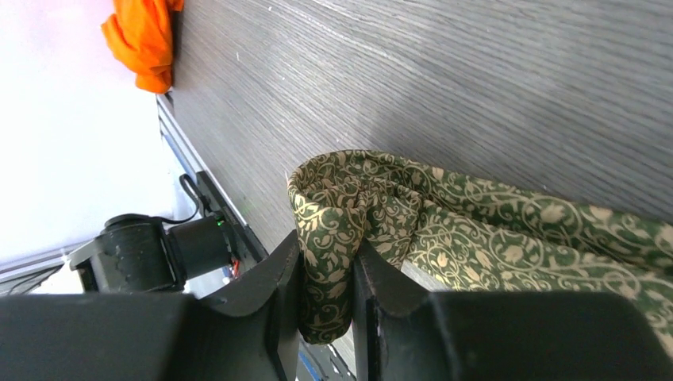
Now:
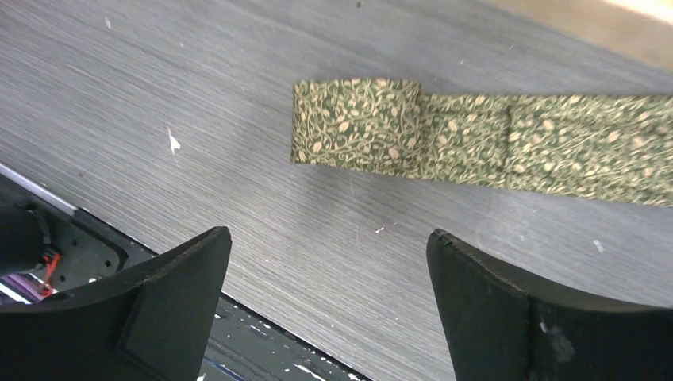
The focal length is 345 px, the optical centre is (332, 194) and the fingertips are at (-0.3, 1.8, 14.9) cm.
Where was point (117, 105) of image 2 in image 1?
[253, 141]
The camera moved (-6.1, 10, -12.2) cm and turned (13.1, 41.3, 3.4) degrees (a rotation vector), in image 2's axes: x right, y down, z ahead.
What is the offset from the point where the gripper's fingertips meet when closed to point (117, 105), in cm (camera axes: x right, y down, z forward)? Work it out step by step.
Same point in image 1: (253, 141)
Lens distortion: small
Corrected for the turn = (253, 141) rotated by (-13.1, -41.3, -3.4) degrees = (-147, 235)
Parallax in x = -147 − 117 = -264 px
Pixels from centre = -147 − 332 = -479 px
Depth = (focal length × move right − pixels from centre × move ahead) ÷ parallax = (345 × (-6.1) − (-479) × (-12.2)) ÷ (-264) = (-2104.5 − 5843.8) ÷ (-264) = -7948.3 ÷ (-264) = 30.1 cm
Right of the camera ≈ -19.0 cm
Down from the camera ≈ -7.9 cm
Offset = (right, down, depth) − fingertips = (-19.0, -7.9, 30.1) − (-0.3, 1.8, 14.9) = (-18.7, -9.7, 15.2) cm
If I closed now, would that point be between the fingertips? no
